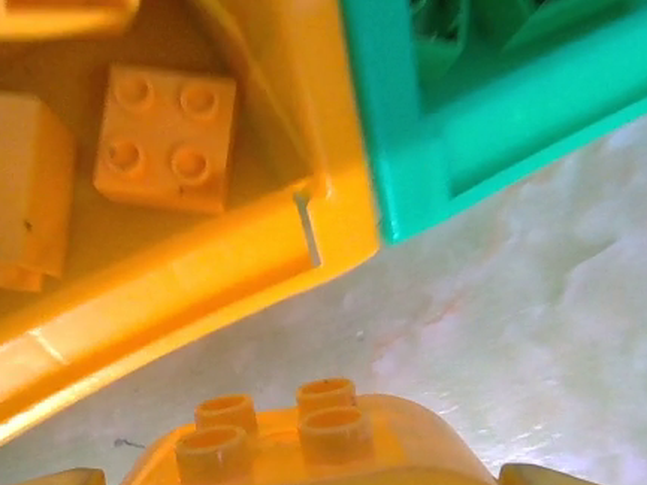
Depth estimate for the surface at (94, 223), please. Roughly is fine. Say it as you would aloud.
sixteen centimetres
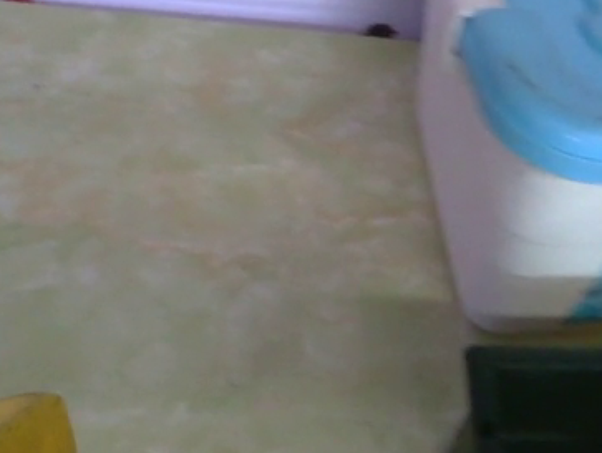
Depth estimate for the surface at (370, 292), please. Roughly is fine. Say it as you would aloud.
thirty-seven centimetres
